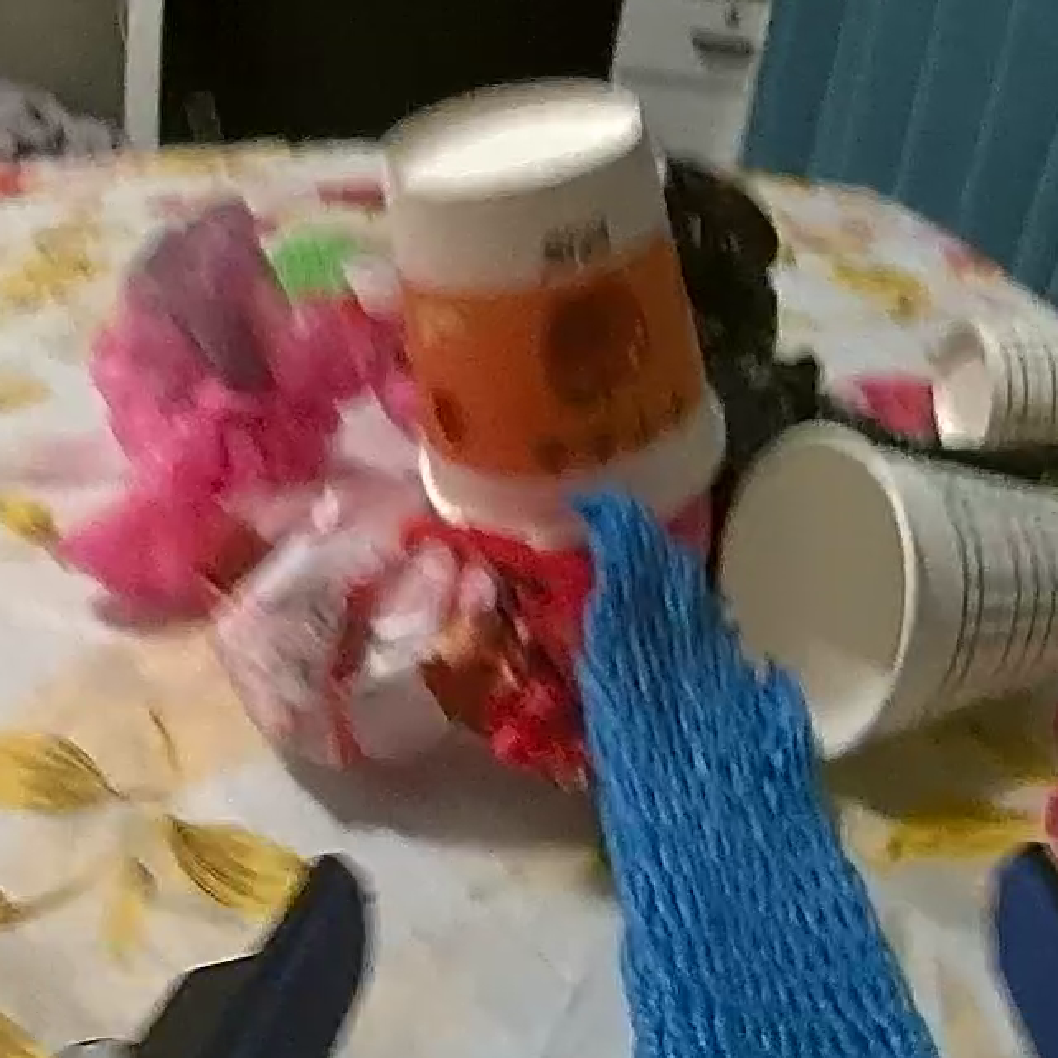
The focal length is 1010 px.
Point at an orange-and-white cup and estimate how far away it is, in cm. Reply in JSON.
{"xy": [547, 322], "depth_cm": 18.5}
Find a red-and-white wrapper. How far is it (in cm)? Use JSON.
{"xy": [398, 652], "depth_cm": 17.4}
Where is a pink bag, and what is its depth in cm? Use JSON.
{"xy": [217, 421], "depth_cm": 22.9}
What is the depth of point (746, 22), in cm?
131.7
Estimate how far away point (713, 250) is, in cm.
33.2
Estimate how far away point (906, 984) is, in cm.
17.5
